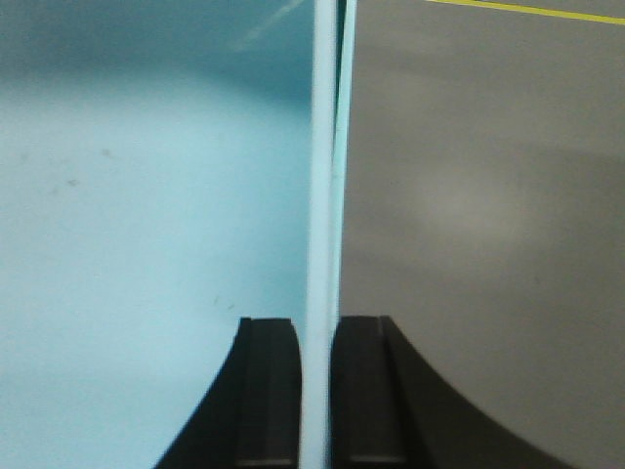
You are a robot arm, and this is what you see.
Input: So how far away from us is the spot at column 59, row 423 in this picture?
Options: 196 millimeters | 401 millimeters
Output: 196 millimeters
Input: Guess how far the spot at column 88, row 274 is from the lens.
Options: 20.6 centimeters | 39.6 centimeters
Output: 20.6 centimeters
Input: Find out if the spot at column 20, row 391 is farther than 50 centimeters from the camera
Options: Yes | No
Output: No
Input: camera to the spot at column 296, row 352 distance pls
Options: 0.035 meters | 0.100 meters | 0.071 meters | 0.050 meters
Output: 0.100 meters
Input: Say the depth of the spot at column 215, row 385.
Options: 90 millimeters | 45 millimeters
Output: 90 millimeters
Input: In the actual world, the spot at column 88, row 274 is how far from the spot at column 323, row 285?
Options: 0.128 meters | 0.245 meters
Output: 0.128 meters
